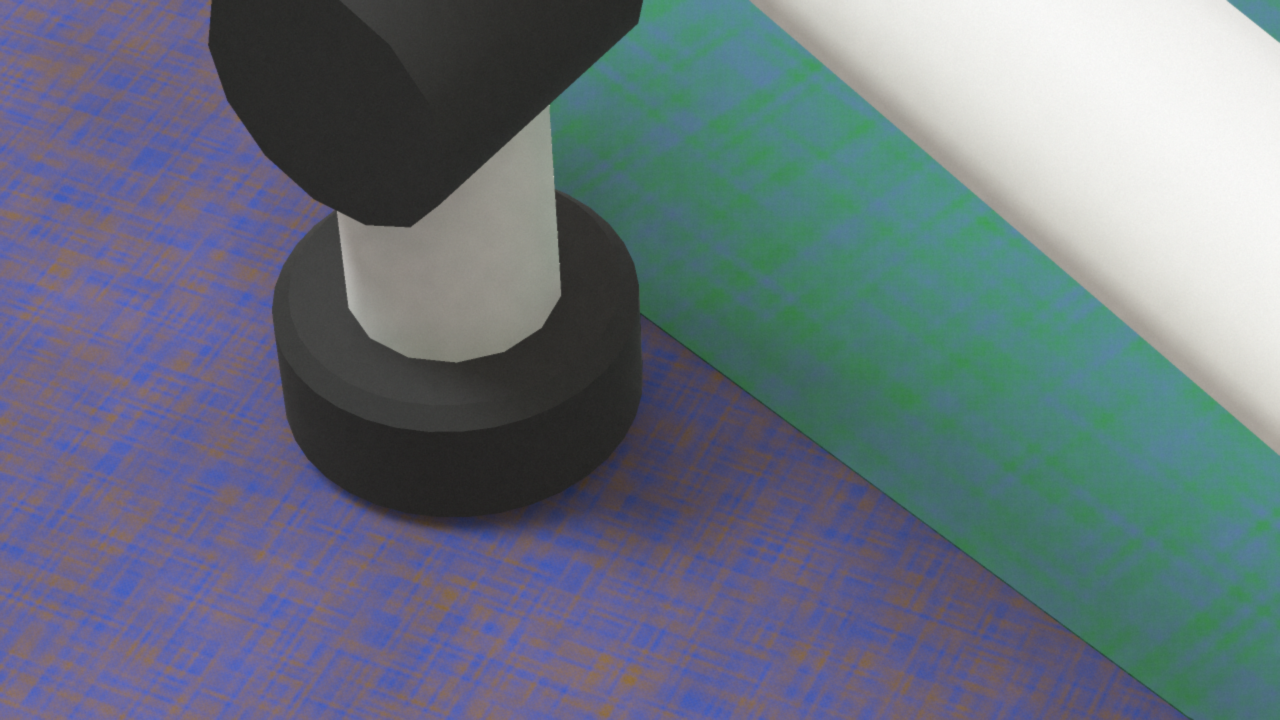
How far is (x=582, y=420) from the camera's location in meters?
0.80

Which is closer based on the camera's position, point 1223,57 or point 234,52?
point 1223,57

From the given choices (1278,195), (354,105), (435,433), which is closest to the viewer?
(1278,195)

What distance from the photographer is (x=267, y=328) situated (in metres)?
0.85

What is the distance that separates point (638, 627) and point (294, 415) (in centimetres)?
9.1

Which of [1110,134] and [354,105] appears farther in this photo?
[354,105]

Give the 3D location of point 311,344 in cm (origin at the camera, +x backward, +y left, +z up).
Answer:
(-80.2, 7.0, 0.3)

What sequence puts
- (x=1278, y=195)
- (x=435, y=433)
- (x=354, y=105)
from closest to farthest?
(x=1278, y=195) < (x=354, y=105) < (x=435, y=433)

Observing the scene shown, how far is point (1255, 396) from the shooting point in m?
0.54

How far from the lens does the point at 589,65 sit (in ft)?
2.50

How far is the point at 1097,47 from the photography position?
21.44 inches

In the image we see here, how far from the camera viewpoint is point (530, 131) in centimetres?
76.4

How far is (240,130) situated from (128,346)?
75 mm

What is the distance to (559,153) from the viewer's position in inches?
35.14

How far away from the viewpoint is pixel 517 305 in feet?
2.60

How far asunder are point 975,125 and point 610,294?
262 mm

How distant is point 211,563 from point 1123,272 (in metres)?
0.31

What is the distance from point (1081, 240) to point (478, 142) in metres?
0.21

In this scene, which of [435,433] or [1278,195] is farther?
[435,433]

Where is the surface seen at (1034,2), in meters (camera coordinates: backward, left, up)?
(-0.549, -0.058, 0.052)

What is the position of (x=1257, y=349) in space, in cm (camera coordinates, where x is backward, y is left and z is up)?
(-53.2, -8.8, 0.1)

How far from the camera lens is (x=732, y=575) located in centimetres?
79.9

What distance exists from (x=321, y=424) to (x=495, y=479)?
0.04 metres
